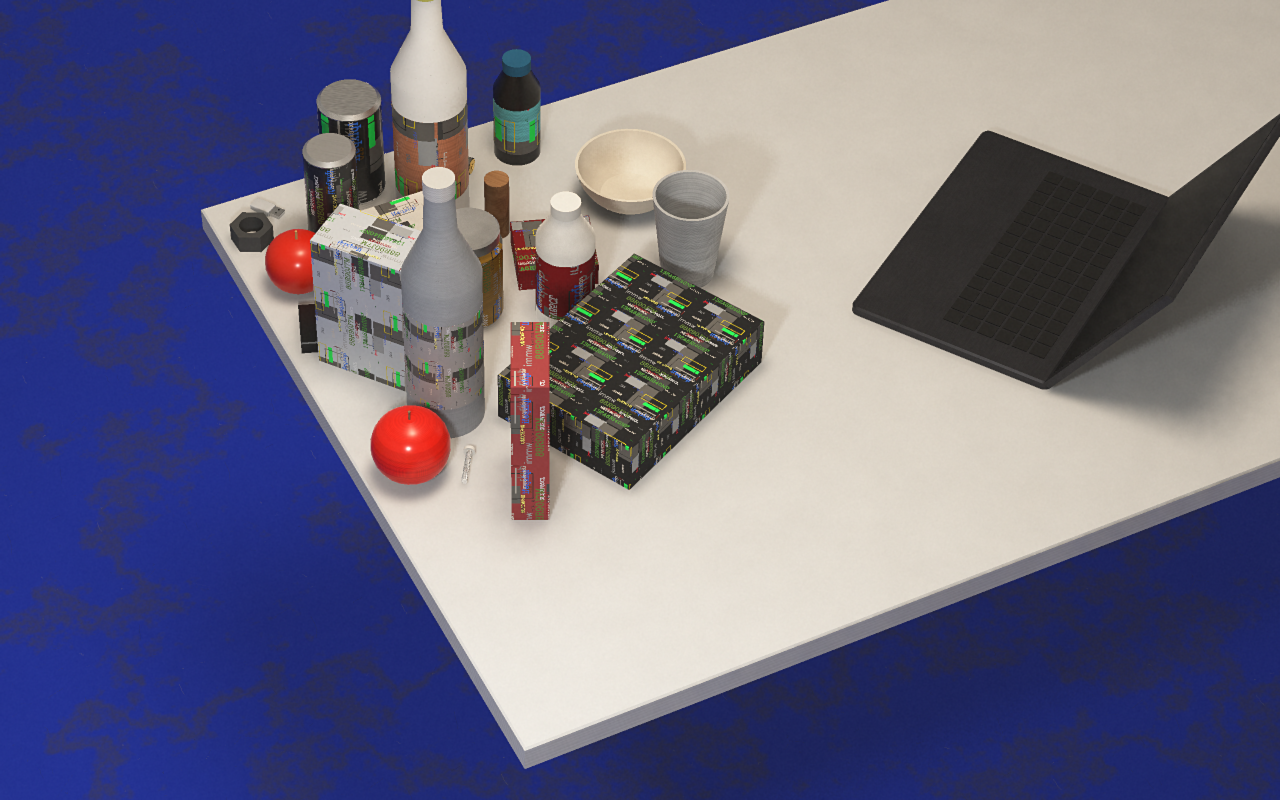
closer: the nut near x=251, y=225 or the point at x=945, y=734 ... The nut near x=251, y=225.
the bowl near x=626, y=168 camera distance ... 10.3 ft.
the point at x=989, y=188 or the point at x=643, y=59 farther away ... The point at x=643, y=59.
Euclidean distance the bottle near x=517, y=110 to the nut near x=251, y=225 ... 1.0 ft.
